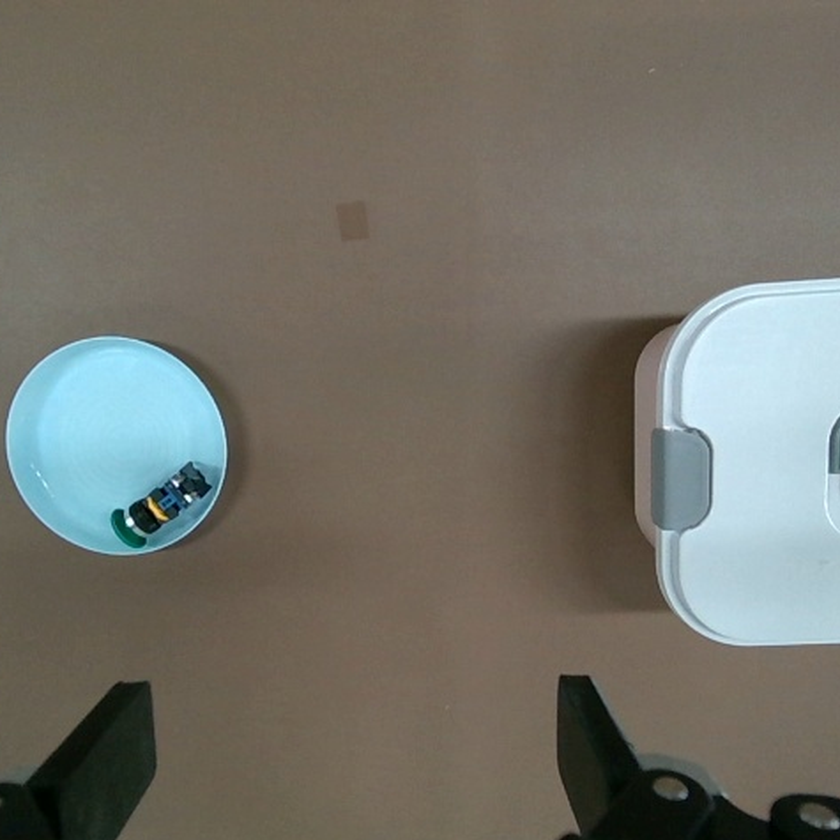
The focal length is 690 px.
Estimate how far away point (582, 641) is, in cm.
61.0
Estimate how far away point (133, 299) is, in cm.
56.9
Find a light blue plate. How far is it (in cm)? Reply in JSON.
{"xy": [108, 414], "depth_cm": 58.1}
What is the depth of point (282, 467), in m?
0.59
